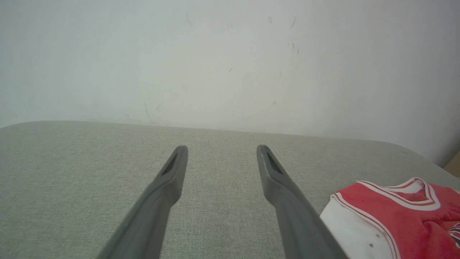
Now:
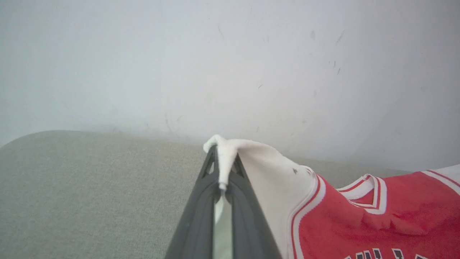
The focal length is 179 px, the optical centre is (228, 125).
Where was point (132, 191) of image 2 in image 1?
[111, 156]
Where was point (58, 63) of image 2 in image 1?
[39, 58]
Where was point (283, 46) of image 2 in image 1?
[246, 31]
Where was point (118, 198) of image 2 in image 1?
[98, 161]
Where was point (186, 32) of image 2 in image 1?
[158, 23]
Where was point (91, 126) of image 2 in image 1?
[72, 120]
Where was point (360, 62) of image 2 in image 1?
[314, 42]
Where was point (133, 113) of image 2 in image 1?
[113, 104]
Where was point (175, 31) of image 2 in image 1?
[148, 22]
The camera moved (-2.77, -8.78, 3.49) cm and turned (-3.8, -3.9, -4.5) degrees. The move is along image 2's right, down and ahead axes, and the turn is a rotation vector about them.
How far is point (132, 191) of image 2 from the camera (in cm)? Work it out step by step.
In image 1: (111, 156)
Lens distortion: small
Corrected for the turn = (111, 156) rotated by (3.8, 3.9, 4.5) degrees = (127, 135)
Disparity in y = 135 − 191 = -56 px
Pixels from centre = 135 − 125 = 10 px
Depth = (focal length × move down − pixels from centre × move ahead) / disparity = (179 × (-8.78) − 10 × 3.49) / (-56) = (-1571.62 − 34.9) / (-56) = -1606.52 / (-56) = 28.7 cm
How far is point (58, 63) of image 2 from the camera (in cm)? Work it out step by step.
In image 1: (39, 58)
Lens distortion: too large to triangulate
Depth by eye ≈ 41.5 cm
